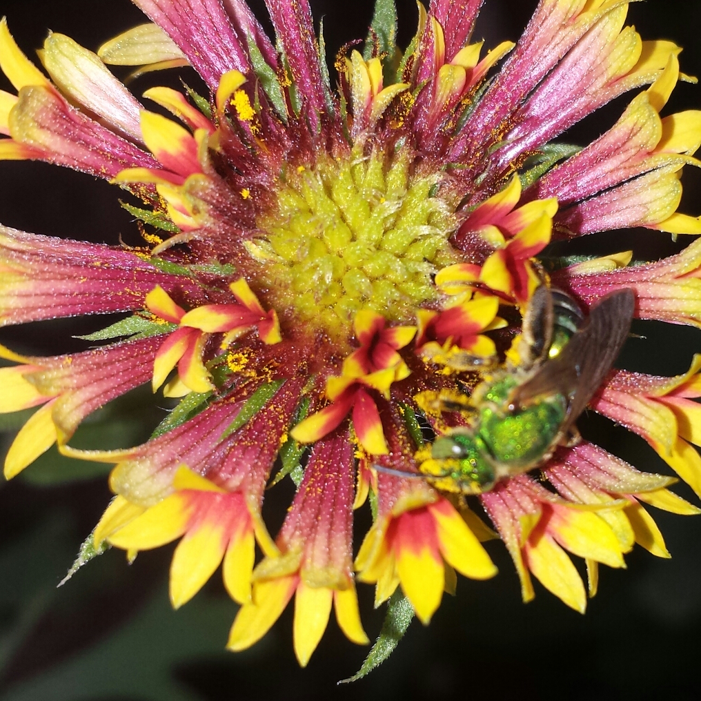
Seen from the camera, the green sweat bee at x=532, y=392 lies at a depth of 5.1 centimeters.
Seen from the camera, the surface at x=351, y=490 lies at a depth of 6.0 centimeters.
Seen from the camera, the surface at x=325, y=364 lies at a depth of 6.1 centimeters.
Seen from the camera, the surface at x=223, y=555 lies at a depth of 5.7 centimeters.
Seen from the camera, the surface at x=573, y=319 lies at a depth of 5.5 centimeters.
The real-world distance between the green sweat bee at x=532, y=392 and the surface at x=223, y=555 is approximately 1.6 centimeters.
